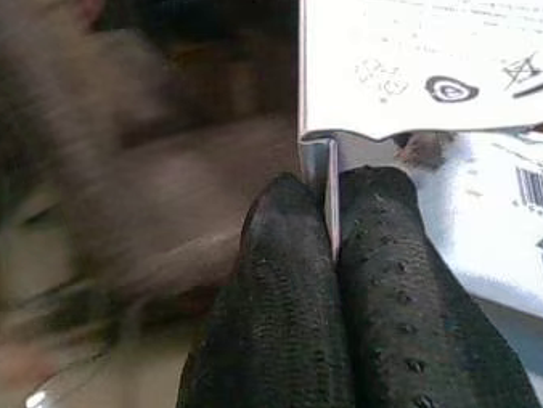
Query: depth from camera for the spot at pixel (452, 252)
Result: I'd estimate 12.0 centimetres.
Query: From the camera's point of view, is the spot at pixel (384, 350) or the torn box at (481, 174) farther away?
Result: The torn box at (481, 174) lies farther out.
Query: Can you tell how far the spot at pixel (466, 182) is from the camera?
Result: Roughly 13.0 centimetres from the viewpoint.
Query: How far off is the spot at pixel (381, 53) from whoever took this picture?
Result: I'd say 11.2 centimetres.
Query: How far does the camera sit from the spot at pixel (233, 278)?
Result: Approximately 7.6 centimetres.
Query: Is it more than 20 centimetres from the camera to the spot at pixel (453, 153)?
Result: No.
